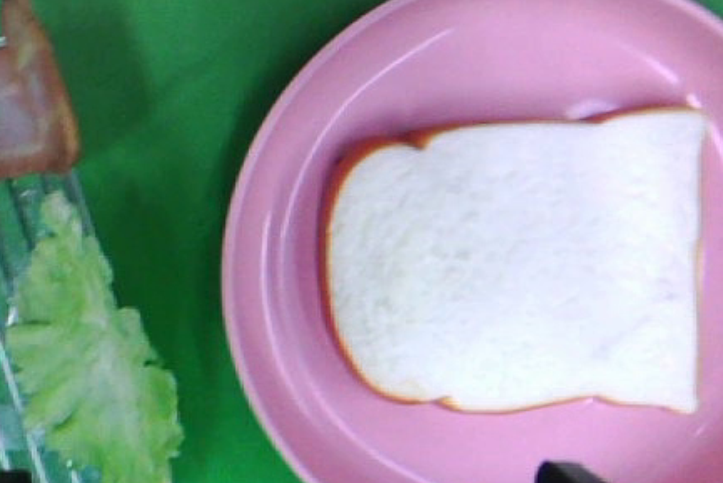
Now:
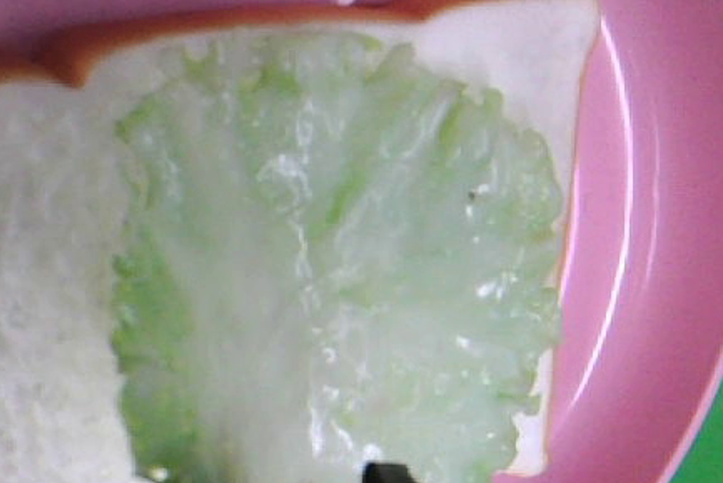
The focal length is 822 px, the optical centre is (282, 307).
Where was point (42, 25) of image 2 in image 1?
[402, 129]
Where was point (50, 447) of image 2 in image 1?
[386, 337]
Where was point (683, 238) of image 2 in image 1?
out of view
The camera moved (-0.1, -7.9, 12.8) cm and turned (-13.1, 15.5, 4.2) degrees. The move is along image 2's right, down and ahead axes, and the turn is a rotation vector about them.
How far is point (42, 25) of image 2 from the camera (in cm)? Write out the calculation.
Same point in image 1: (402, 129)
Lens distortion: small
Corrected for the turn = (402, 129) rotated by (13.1, -15.5, -4.2) degrees = (156, -83)
Shift in x = 156 − 42 = 114 px
Pixels from centre = 156 − 282 = -126 px
Depth = (focal length × move right − pixels from centre × move ahead) ÷ shift = (822 × (-0.1) − (-126) × 12.8) ÷ 114 = (-82.2 − (-1612.8)) ÷ 114 = 1530.6 ÷ 114 = 13.4 cm
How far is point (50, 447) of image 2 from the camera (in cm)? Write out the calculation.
Same point in image 1: (386, 337)
Lens distortion: small
Corrected for the turn = (386, 337) rotated by (13.1, -15.5, -4.2) degrees = (156, 146)
Shift in y = 146 − 447 = -301 px
Pixels from centre = 146 − 307 = -161 px
Depth = (focal length × move down − pixels from centre × move ahead) ÷ shift = (822 × (-7.9) − (-161) × 12.8) ÷ (-301) = (-6493.8 − (-2060.8)) ÷ (-301) = -4433 ÷ (-301) = 14.7 cm
